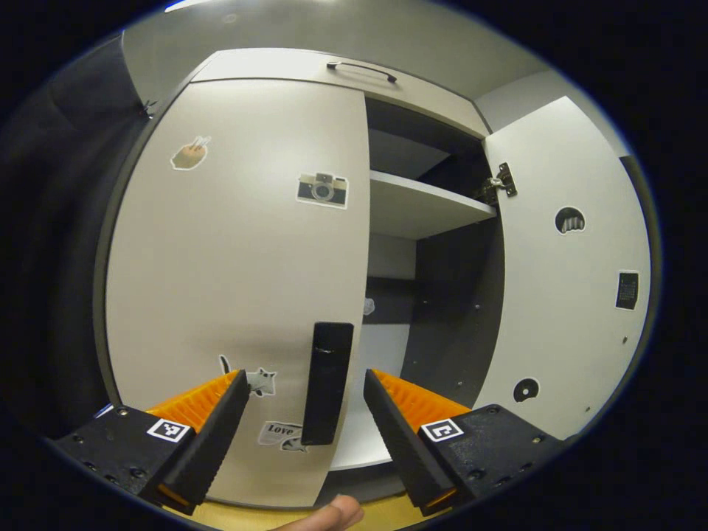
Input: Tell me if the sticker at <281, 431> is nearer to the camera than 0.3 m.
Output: yes
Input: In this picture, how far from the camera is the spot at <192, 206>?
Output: 0.163 m
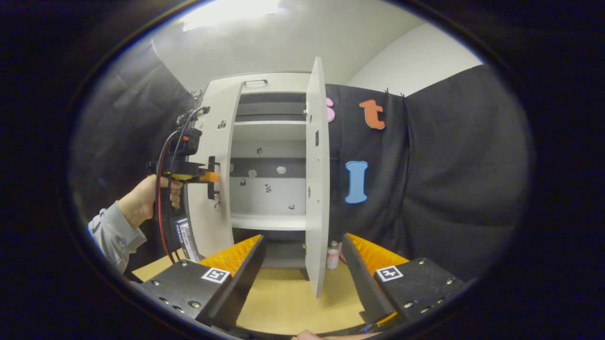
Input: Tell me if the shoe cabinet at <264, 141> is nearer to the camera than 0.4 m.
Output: no
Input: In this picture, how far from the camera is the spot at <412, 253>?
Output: 0.775 m
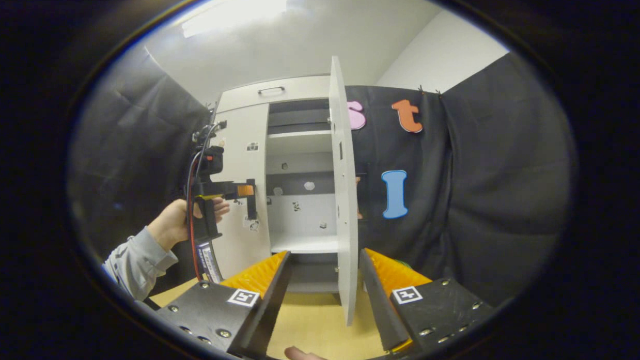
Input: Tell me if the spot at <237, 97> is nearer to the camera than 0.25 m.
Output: no
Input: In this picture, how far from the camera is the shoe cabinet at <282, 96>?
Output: 0.578 m
